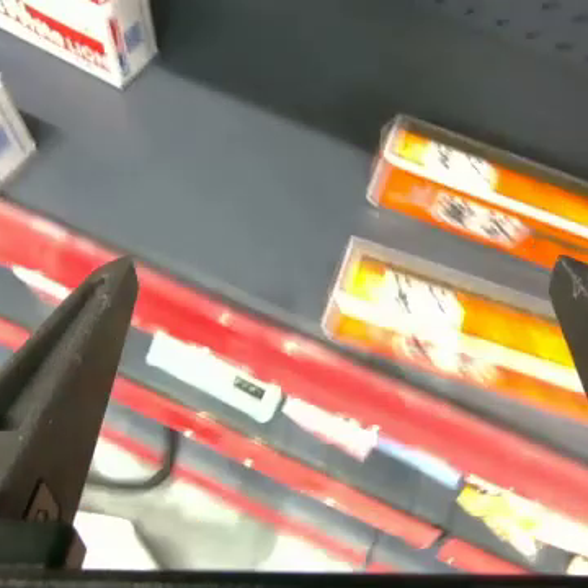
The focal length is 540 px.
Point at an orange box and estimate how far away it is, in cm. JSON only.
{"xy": [418, 312], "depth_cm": 25.7}
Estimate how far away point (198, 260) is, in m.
0.31
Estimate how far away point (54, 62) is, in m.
0.36
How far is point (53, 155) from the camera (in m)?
0.33
